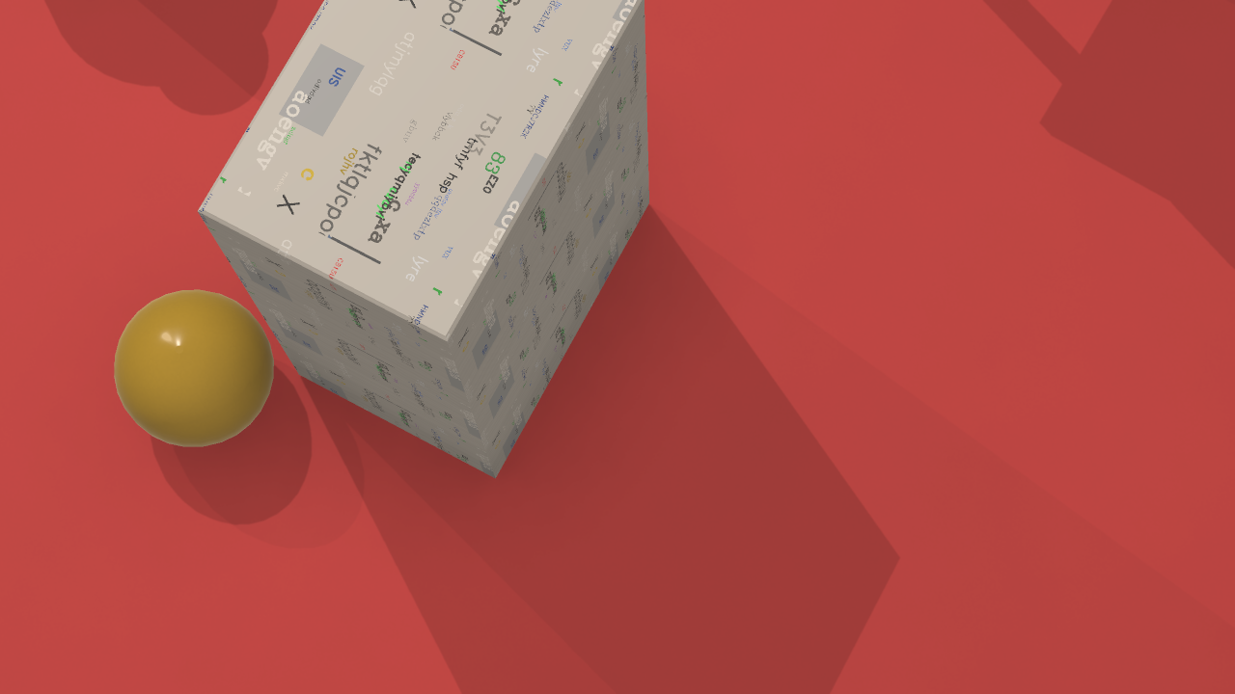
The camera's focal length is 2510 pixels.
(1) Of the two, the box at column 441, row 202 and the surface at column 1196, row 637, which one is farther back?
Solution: I'd go with the surface at column 1196, row 637.
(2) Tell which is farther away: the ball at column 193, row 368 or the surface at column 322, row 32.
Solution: My answer is the ball at column 193, row 368.
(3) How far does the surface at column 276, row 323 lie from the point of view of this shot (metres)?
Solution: 0.637 m or so.
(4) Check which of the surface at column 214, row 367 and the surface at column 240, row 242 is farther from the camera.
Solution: The surface at column 214, row 367 is further away.
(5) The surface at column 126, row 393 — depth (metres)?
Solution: Roughly 0.668 m from the viewpoint.
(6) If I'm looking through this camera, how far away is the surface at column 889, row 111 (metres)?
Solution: The camera is 0.717 m from the surface at column 889, row 111.
